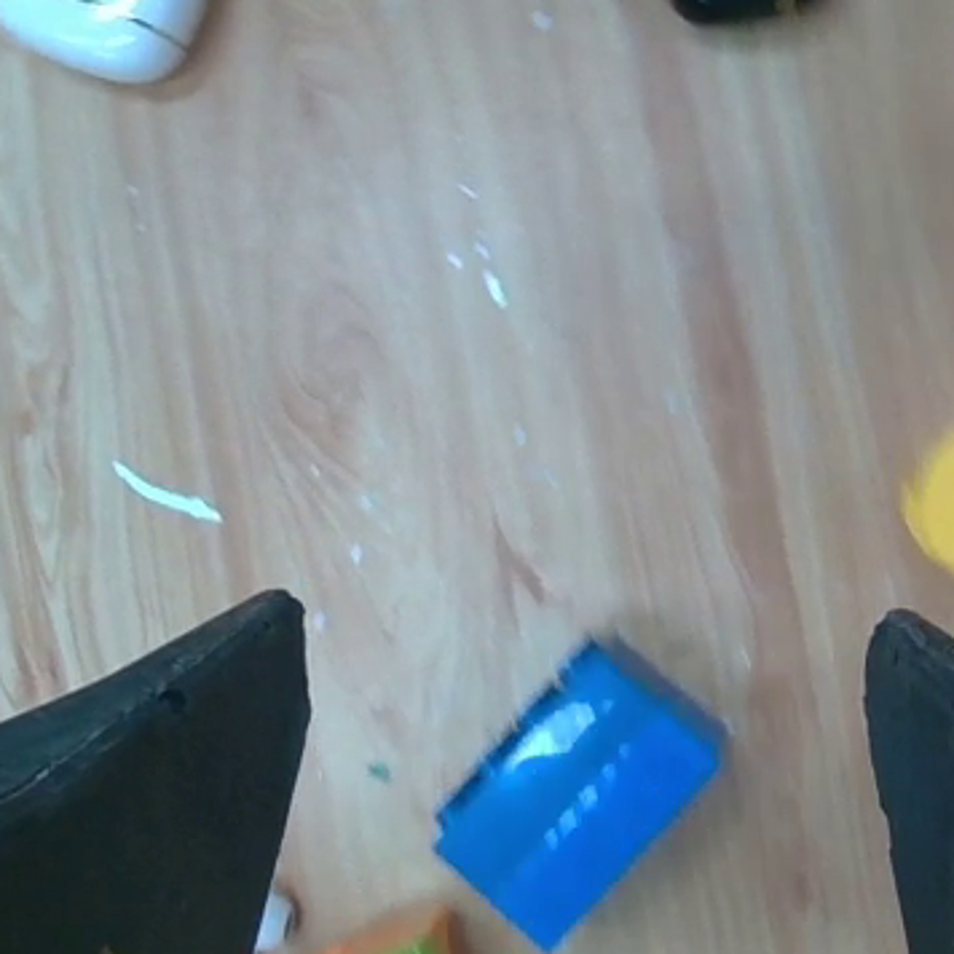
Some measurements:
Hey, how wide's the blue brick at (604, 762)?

4.2 centimeters

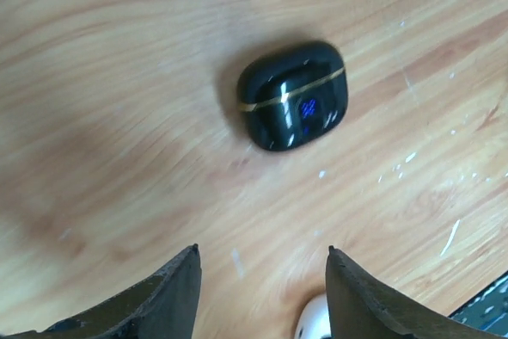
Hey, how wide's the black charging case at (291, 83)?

5.0 centimeters

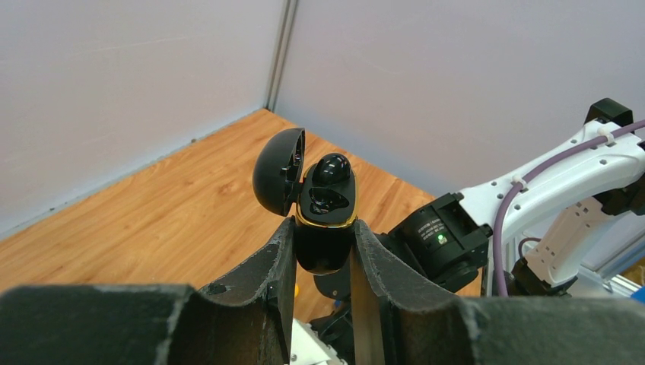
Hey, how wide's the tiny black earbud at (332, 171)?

1.4 centimeters

